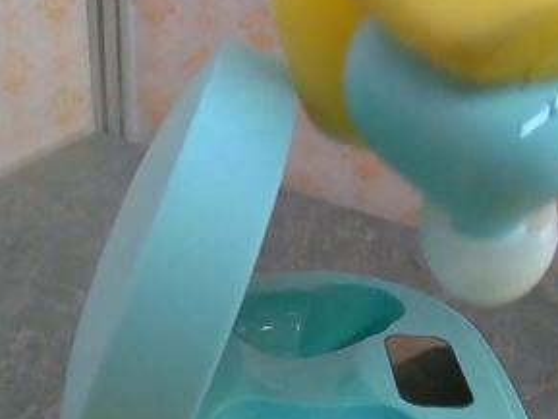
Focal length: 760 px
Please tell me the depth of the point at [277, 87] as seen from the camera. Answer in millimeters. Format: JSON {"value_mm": 71}
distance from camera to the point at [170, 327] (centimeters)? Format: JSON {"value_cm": 6.2}
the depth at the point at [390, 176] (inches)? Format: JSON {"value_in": 32.8}
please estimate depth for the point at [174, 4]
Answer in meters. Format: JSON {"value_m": 0.880}
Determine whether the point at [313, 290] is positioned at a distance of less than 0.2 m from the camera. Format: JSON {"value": true}
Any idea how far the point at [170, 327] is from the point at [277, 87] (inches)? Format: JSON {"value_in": 1.0}
